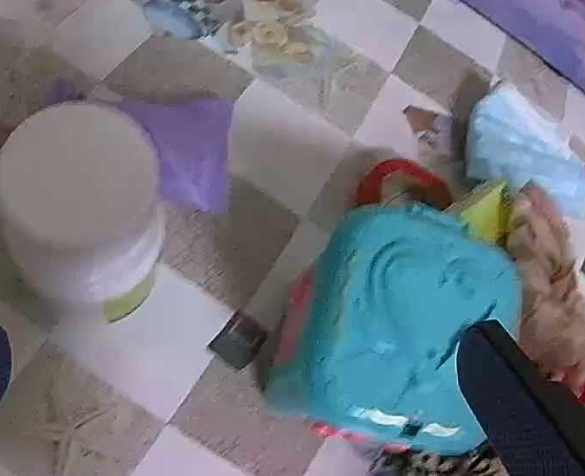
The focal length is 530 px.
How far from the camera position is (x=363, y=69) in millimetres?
325

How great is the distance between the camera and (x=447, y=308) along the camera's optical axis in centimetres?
18.1

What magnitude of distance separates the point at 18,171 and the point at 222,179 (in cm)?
12.6

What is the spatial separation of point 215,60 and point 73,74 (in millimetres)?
84

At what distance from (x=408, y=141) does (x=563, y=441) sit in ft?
0.843

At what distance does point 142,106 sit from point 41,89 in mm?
73

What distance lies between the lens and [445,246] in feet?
0.625

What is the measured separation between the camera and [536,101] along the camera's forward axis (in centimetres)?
36.3

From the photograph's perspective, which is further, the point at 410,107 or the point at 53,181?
the point at 410,107

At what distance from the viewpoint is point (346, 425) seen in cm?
16.2

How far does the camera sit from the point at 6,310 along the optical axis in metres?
0.219

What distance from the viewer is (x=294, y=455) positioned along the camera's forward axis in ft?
0.771

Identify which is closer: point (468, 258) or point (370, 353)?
point (370, 353)

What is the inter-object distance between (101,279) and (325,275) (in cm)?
7.6

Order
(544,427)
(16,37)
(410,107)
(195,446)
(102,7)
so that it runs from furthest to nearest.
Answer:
(410,107)
(102,7)
(16,37)
(195,446)
(544,427)

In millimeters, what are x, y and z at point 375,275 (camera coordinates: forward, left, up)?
(178, -28, -13)

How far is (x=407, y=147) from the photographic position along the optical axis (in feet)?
1.028

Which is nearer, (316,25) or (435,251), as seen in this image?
(435,251)

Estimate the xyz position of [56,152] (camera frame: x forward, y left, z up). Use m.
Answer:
(0.146, 0.070, 0.025)

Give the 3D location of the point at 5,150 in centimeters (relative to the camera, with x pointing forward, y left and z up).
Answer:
(14.2, 8.6, 2.5)

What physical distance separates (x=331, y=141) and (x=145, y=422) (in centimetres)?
18.1

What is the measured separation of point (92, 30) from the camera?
28.2 centimetres

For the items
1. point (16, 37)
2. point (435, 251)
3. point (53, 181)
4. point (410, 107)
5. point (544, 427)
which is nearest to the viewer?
point (544, 427)
